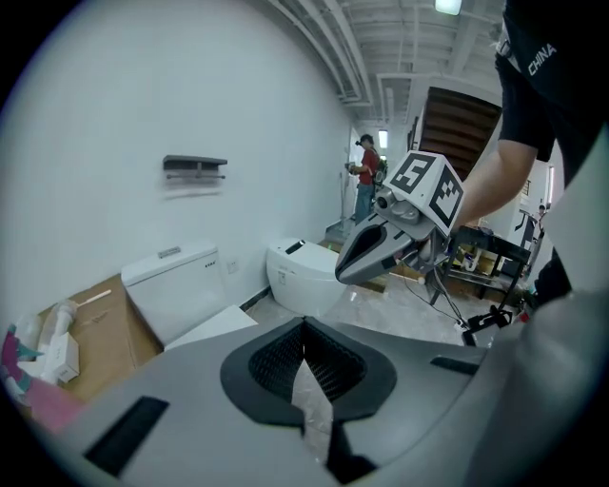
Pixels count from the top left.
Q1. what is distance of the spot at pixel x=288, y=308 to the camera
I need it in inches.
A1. It's about 47.0in away.

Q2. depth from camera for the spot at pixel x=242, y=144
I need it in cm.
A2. Close to 74.8cm.

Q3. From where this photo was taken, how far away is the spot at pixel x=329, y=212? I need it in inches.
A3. Roughly 91.1in.

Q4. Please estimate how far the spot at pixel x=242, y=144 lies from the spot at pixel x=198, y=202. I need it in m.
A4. Straight line: 0.452m.

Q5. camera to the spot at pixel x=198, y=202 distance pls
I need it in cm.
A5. I'd estimate 63.3cm.

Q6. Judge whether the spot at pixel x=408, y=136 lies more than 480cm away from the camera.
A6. no

